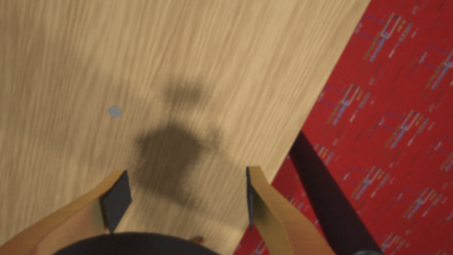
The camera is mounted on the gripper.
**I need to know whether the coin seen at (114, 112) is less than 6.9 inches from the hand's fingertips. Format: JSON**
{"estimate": false}

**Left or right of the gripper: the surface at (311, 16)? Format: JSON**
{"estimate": "right"}

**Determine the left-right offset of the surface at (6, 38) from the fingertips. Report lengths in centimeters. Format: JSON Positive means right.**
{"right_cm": -29.5}

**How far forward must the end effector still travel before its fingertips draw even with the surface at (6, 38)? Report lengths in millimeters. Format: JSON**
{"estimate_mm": 259}

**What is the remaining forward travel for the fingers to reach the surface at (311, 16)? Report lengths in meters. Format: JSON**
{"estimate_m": 0.252}

